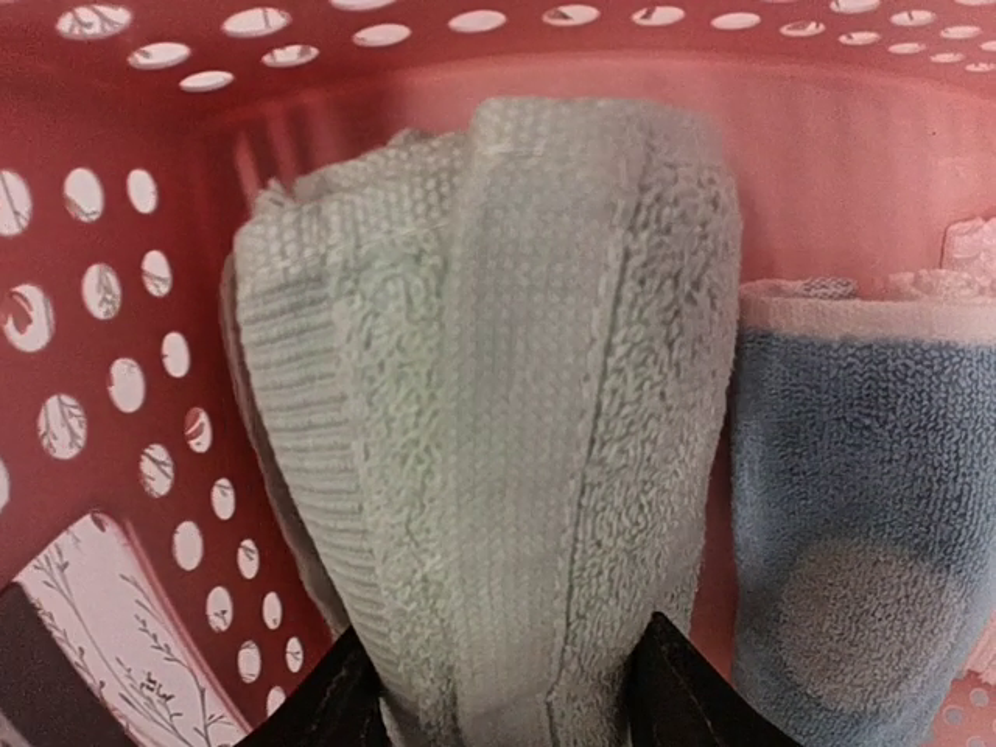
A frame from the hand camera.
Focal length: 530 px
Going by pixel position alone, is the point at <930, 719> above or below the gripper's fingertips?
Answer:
below
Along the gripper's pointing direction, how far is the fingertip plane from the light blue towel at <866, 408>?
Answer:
roughly 5 millimetres
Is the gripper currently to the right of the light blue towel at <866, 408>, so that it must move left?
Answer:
no
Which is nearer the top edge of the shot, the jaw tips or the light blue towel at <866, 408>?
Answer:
the light blue towel at <866, 408>
